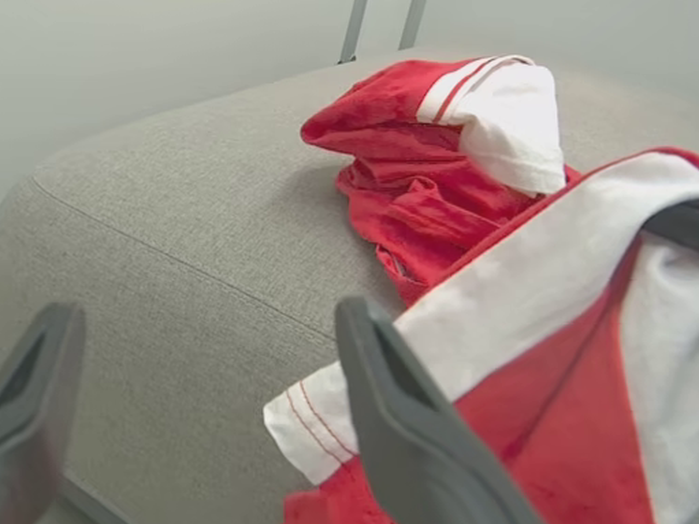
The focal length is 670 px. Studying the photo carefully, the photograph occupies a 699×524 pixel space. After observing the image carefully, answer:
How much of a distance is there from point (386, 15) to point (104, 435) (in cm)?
134.8

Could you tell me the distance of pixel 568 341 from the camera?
0.619 ft

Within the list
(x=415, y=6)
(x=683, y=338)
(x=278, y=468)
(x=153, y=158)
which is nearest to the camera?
(x=683, y=338)

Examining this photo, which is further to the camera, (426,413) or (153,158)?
(153,158)

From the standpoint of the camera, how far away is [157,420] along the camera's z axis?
0.43m

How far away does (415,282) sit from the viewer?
383 millimetres

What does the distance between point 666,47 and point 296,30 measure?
681 millimetres

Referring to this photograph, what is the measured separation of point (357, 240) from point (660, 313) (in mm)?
269

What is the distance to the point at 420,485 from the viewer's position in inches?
2.86

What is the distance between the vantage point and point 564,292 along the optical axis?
0.19 meters

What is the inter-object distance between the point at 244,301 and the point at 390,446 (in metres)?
0.33

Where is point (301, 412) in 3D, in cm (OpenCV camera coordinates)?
(-1.5, 4.7, 20.9)

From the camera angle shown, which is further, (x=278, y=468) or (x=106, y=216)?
(x=106, y=216)

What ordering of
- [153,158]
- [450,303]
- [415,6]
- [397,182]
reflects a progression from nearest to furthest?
[450,303]
[397,182]
[153,158]
[415,6]

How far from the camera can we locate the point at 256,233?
434 millimetres

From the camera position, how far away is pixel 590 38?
1.38 metres

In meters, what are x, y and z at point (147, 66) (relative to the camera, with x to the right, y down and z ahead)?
(-0.306, -0.300, 0.982)

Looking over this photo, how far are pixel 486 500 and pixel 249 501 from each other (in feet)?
1.23

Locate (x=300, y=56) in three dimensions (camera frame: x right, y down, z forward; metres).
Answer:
(-0.104, -0.433, 1.412)

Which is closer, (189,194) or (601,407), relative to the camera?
(601,407)

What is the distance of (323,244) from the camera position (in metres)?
0.43

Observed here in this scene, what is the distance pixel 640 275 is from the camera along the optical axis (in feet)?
0.61

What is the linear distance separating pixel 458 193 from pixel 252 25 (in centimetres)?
90.2
